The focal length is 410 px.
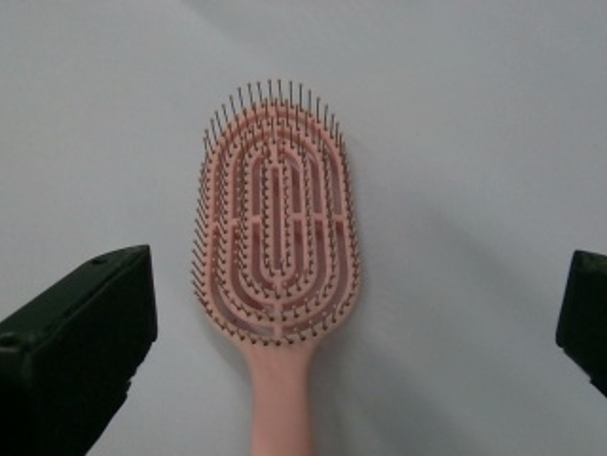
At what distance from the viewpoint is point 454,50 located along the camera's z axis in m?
0.242

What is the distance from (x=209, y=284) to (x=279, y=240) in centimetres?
3.6

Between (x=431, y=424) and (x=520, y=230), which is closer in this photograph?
(x=431, y=424)

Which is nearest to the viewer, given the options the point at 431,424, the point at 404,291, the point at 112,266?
the point at 112,266

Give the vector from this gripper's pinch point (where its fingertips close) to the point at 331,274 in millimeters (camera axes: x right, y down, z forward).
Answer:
(0, 13, 64)

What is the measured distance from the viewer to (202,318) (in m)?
0.182

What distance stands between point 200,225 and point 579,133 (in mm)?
204

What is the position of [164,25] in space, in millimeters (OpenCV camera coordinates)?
(-86, -125, 256)

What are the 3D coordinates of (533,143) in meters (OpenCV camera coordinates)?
(0.122, -0.045, 0.214)

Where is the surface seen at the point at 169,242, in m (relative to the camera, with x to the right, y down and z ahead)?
(-0.063, 0.007, 0.197)

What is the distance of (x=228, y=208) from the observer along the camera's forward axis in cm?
19.5

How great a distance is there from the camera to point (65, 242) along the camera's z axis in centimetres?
19.9

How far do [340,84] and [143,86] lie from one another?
0.113 metres

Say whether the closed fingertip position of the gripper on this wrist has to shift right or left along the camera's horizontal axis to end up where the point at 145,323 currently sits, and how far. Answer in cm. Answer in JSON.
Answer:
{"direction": "left", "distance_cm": 4.4}

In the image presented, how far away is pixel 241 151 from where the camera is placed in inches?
8.05

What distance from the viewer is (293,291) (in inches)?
6.66

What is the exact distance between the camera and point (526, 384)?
167 millimetres

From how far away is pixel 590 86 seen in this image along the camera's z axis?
0.229 metres

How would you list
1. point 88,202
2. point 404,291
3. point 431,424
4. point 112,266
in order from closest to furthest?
1. point 112,266
2. point 431,424
3. point 404,291
4. point 88,202

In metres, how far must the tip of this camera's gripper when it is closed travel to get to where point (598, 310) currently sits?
0.058

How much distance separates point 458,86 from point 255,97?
115 mm

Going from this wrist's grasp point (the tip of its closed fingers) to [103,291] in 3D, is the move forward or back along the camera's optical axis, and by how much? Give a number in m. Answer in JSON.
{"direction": "back", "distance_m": 0.040}

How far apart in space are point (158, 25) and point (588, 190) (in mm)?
262

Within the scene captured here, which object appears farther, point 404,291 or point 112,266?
point 404,291

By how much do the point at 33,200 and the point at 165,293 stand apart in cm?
8.8

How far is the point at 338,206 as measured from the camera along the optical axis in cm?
19.9

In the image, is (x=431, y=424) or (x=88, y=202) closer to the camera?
(x=431, y=424)
